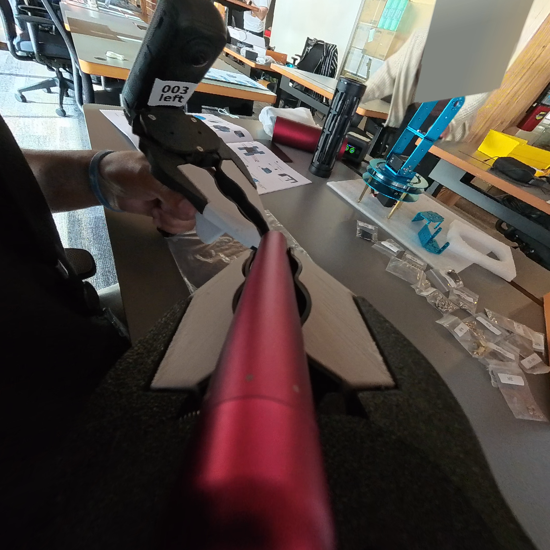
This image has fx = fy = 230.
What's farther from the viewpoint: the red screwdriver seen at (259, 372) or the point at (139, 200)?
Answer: the point at (139, 200)
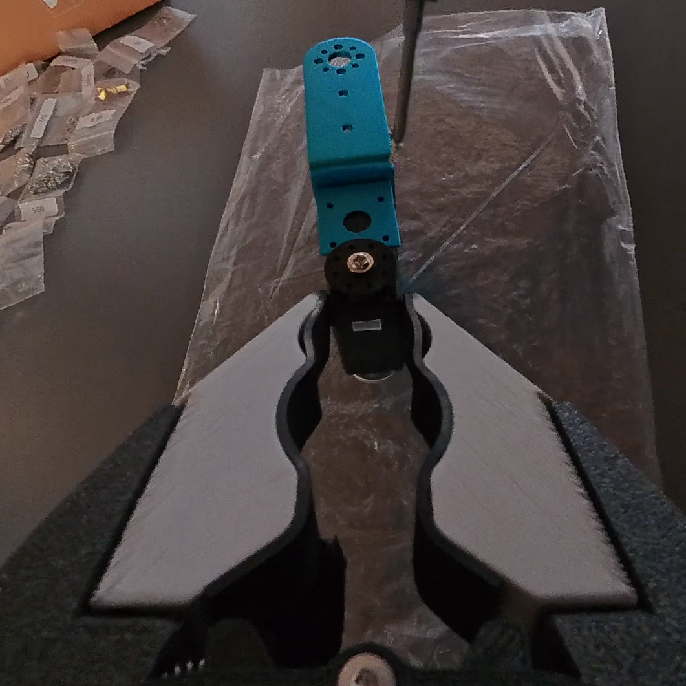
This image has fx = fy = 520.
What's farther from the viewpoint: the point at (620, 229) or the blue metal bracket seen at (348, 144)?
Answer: the point at (620, 229)
